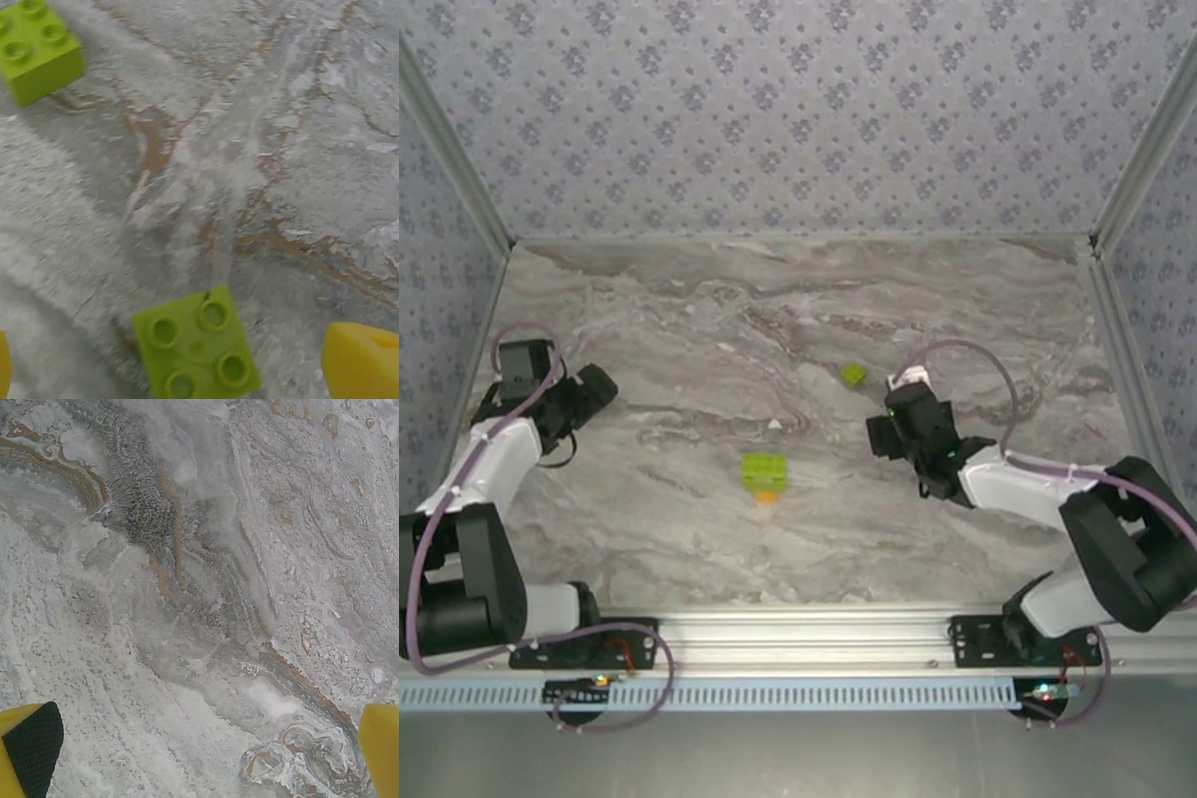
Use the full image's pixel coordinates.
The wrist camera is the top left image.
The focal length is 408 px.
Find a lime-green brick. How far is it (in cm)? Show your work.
Position in the image: (198, 353)
Endpoints: (147, 371), (245, 336)
Size in pixels = sqrt((245 - 147)^2 + (371 - 336)^2) = 104 px
Physical size: about 3.1 cm
Depth = focal length * physical size / size in pixels = 408 * 3.1 / 104 = 12.2 cm
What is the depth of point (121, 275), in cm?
14.6
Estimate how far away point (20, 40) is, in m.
0.15
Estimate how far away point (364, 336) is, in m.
0.08
